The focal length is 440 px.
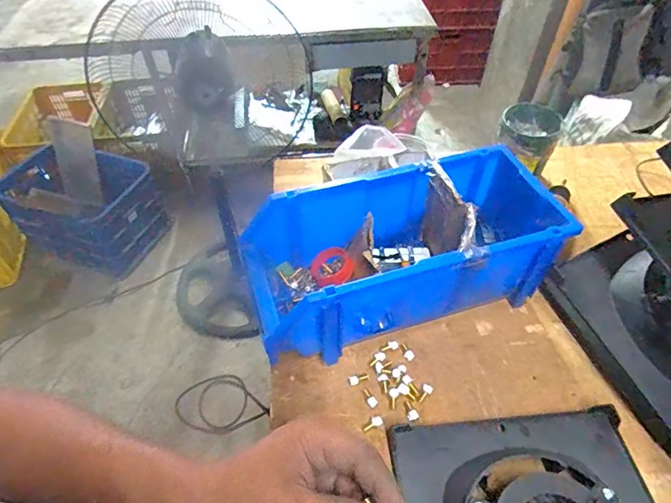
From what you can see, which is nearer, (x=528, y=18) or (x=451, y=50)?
(x=528, y=18)

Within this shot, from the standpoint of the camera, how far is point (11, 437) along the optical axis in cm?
31.2

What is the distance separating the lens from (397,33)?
1.585m

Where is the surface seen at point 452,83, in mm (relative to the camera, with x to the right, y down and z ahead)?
(694, -997, 2589)

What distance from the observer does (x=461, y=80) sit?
2586mm

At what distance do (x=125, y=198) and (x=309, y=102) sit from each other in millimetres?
964

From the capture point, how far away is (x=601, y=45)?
48.70 inches

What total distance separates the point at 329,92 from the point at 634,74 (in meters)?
1.240

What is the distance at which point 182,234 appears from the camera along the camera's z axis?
188.7cm

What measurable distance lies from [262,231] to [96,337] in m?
1.194

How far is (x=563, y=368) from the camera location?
2.099 ft

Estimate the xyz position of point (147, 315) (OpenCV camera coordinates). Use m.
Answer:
(-0.696, 0.237, 1.614)

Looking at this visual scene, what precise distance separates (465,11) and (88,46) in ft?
6.303

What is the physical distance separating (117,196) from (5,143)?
0.555 meters

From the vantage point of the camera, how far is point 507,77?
7.054ft

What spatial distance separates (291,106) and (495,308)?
170.2 cm

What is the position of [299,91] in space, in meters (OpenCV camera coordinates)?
(-0.168, -0.754, 2.059)

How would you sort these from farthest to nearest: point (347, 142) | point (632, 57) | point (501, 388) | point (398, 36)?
1. point (398, 36)
2. point (632, 57)
3. point (347, 142)
4. point (501, 388)

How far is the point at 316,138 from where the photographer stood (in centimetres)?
201.5

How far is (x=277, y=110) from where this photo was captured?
2.126 metres

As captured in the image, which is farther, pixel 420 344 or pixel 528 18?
pixel 528 18

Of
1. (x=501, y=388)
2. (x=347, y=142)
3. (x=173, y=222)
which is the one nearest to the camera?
(x=501, y=388)

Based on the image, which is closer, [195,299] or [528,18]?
[195,299]
